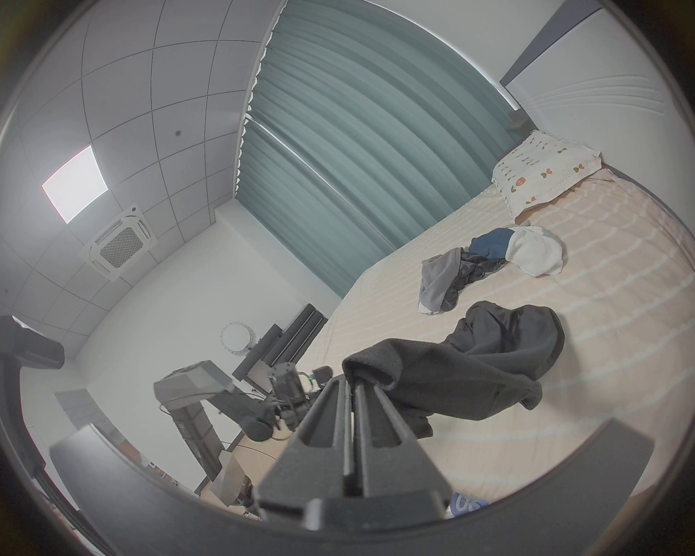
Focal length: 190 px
Q: Could you check which is nearer to the camera, point 242,287 or point 338,105? Format: JSON
A: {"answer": "point 338,105"}
Q: Which one is less deep in the scene, point 290,232 or point 255,348? Format: JSON
A: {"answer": "point 255,348"}
Q: Of the two, point 222,325 and point 247,211, which is closest to the camera? Format: JSON
A: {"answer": "point 222,325"}
Q: If you stretched a string from point 187,307 straight to point 247,211, how long would it be (metres)? Format: JSON
A: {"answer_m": 1.96}
Q: I want to know how far point 187,307 is from the camera. Give it in metres. Format: JSON
A: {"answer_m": 2.47}
